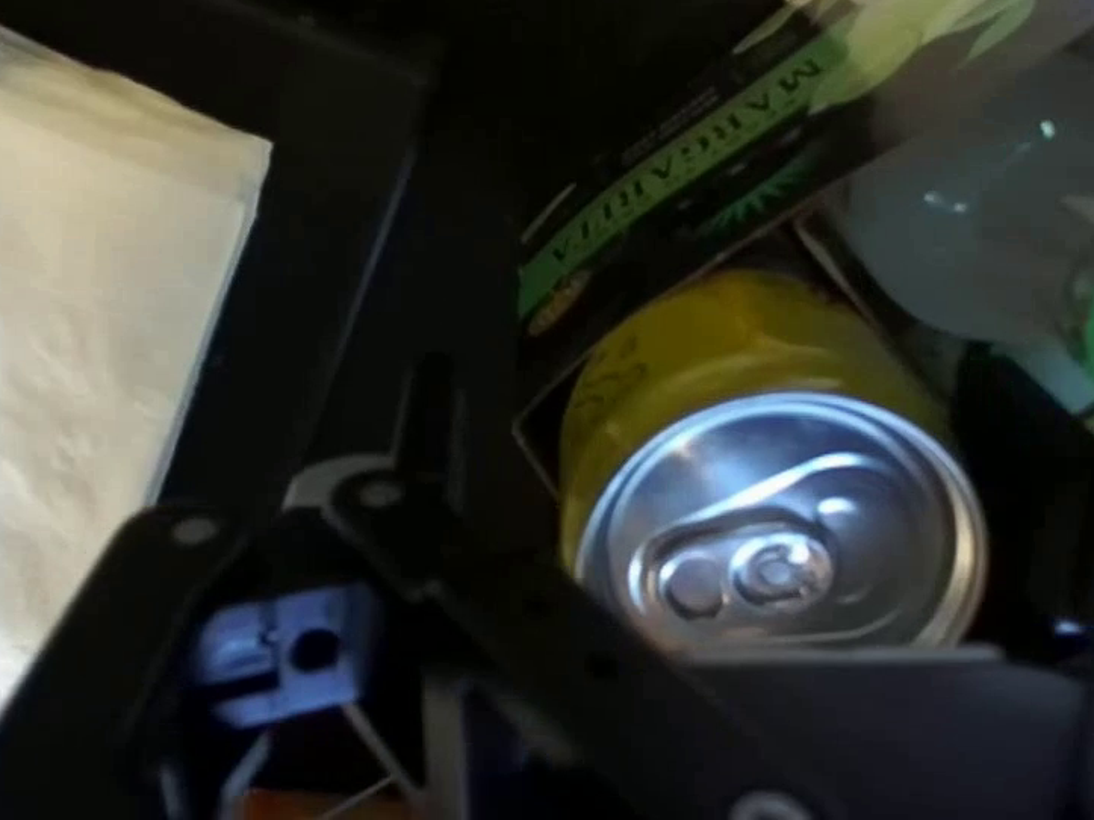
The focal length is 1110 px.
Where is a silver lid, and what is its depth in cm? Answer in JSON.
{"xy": [783, 527], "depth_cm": 15.0}
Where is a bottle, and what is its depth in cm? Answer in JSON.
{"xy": [1013, 224], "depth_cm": 17.4}
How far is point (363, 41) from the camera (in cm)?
22.3
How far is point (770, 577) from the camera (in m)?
0.15
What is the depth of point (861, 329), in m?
0.17
